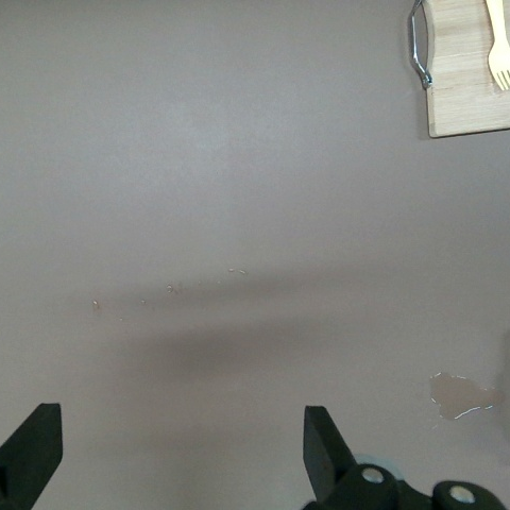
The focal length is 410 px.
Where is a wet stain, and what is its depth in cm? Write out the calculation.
Pixel: (458, 395)
Opposite edges: (431, 391), (491, 407)
Apparent size = √((491 − 431)² + (407 − 391)²) = 62 px
Actual size ≈ 8.8 cm
Depth = focal length × actual size / apparent size = 410 × 8.8 / 62 = 58.2 cm
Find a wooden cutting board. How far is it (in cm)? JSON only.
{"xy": [465, 101], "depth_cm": 50.2}
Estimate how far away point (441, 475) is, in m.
0.578
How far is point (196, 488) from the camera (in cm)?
58.9
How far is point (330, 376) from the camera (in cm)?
56.1
